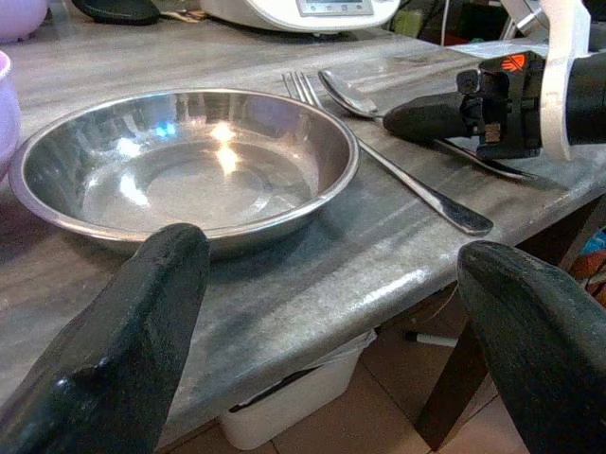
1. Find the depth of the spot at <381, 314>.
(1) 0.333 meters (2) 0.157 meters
2
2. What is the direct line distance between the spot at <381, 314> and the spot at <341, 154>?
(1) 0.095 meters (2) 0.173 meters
1
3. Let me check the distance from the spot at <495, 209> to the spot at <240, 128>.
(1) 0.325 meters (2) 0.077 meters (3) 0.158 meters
3
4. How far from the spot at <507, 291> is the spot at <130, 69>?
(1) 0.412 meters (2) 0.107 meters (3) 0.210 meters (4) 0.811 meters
1
